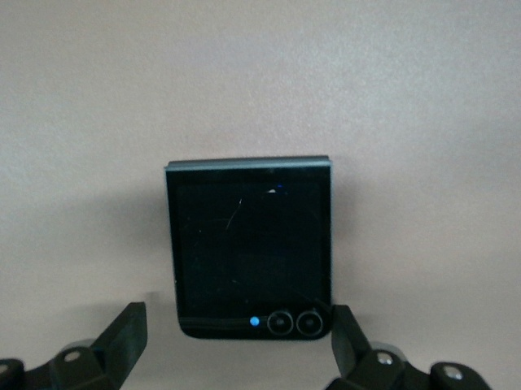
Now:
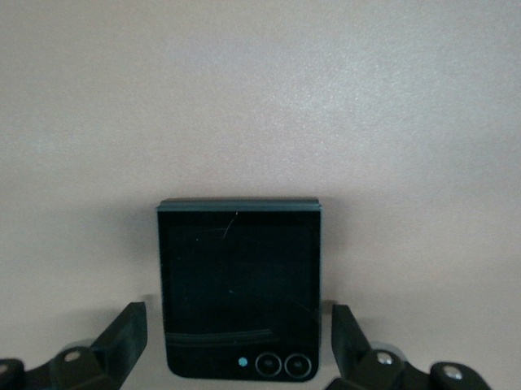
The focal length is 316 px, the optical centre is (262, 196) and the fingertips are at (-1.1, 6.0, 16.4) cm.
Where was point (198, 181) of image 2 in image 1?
[203, 153]
